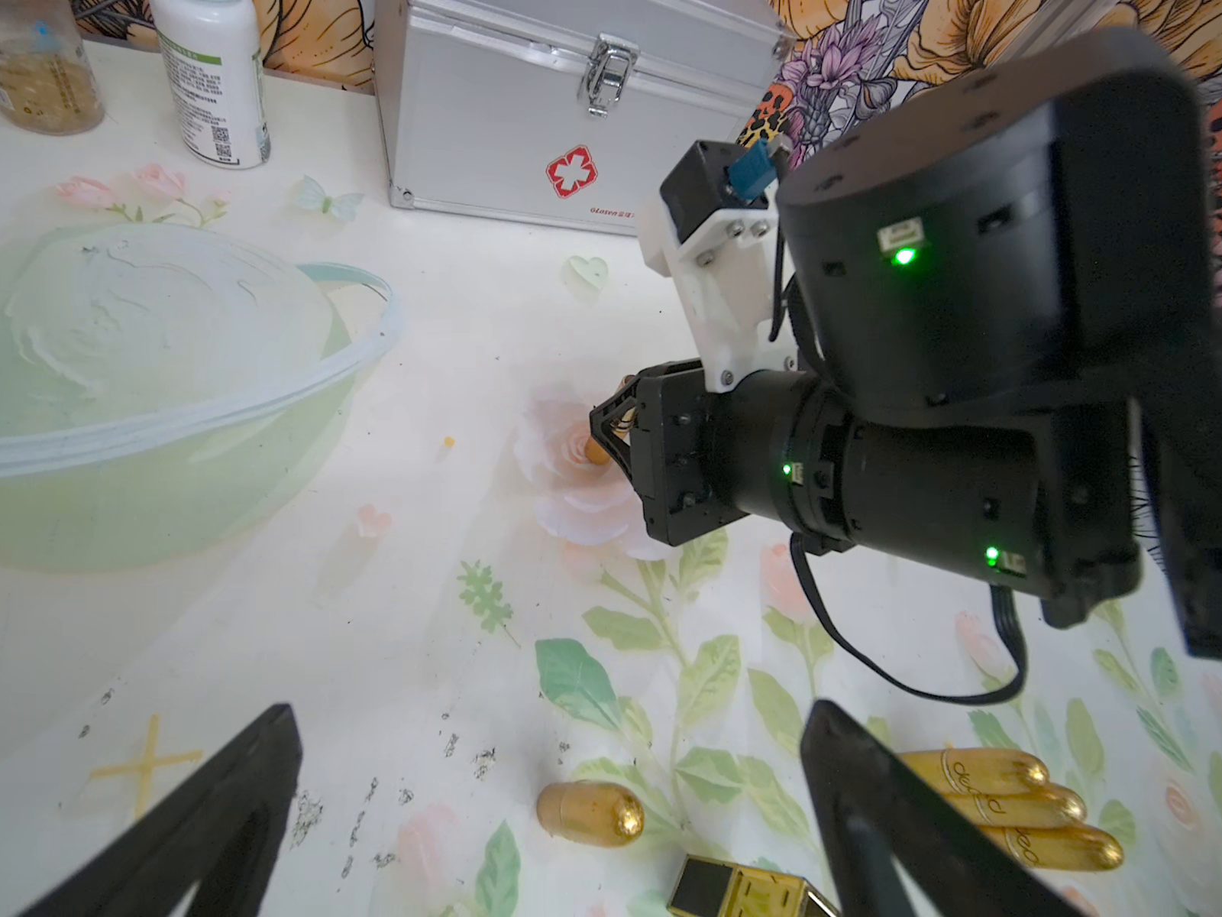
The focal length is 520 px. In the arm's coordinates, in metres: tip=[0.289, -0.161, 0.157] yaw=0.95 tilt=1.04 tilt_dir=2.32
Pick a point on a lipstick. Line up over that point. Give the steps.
Lipstick: at (595, 453)
Going straight down, the gripper lands at: (440, 756)
Error right in the picture ≈ 0.078 m
Error up in the picture ≈ 0.155 m
Picture right, in the arm's axes = (cos(yaw), sin(yaw)) = (cos(0.95), sin(0.95)) = (0.582, 0.813)
Picture up, in the arm's axes = (-sin(yaw), cos(yaw)) = (-0.813, 0.582)
Move = error right * picture right + error up * picture up = 0.078 * (0.582, 0.813) + 0.155 * (-0.813, 0.582) = (-0.081, 0.154) m
Target = tip + move = (0.289, -0.161) + (-0.081, 0.154) = (0.208, -0.007) m
Distance to move = sqrt((-0.081)^2 + 0.154^2) = 0.174 m
Lined up to begin with (within 0.02 m)? 0.174 >= 0.02, so no
